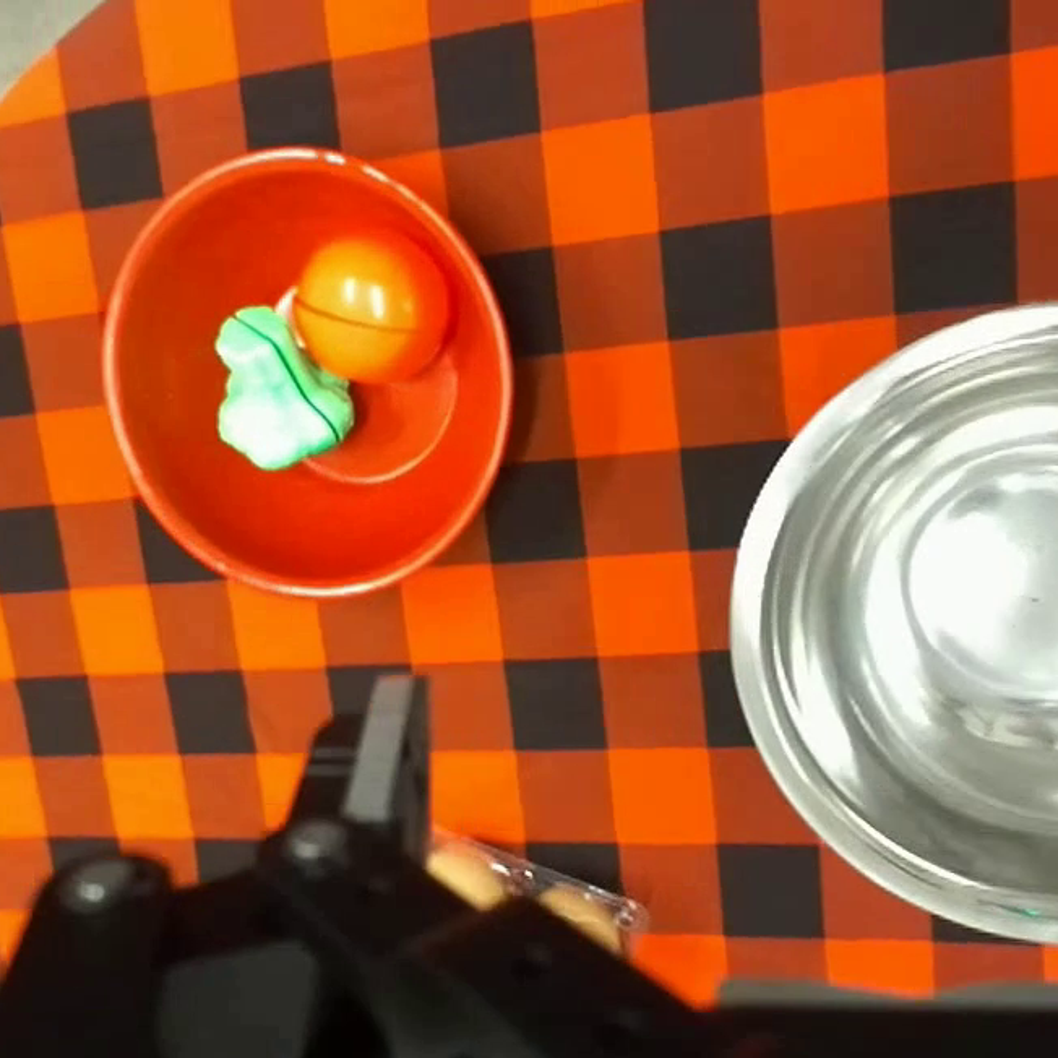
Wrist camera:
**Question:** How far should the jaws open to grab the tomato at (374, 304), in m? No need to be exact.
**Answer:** 0.06 meters

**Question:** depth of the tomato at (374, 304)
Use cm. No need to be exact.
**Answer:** 43 centimeters

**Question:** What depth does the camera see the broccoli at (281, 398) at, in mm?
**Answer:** 445 millimeters

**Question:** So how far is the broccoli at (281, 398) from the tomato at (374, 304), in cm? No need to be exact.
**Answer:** 5 centimeters

